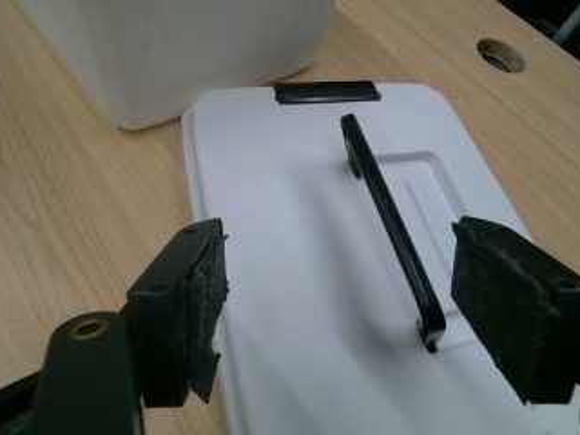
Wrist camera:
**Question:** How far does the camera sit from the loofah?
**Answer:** No loofah visible.

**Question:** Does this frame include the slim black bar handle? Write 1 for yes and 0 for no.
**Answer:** 1

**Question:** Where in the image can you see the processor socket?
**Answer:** Not found.

